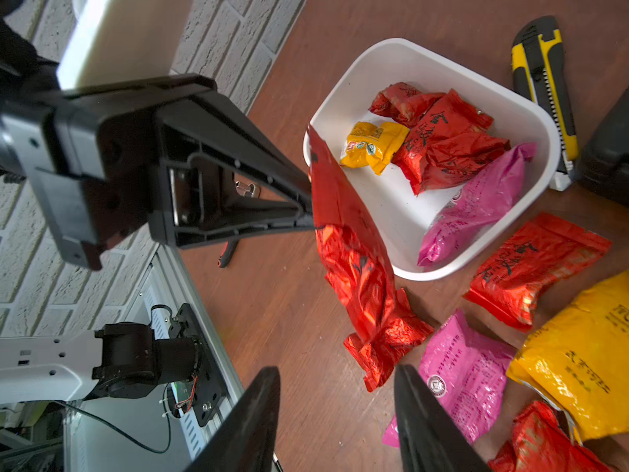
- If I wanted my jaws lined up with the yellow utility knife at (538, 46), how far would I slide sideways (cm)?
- Roughly 18.6 cm right for the yellow utility knife at (538, 46).
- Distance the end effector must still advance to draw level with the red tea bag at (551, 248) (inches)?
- I'd say 4.6 in.
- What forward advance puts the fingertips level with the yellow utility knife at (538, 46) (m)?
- The yellow utility knife at (538, 46) is 0.235 m ahead.
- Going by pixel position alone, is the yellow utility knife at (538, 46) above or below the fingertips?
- In the image, the yellow utility knife at (538, 46) is above the fingertips.
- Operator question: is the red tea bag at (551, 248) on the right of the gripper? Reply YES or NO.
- YES
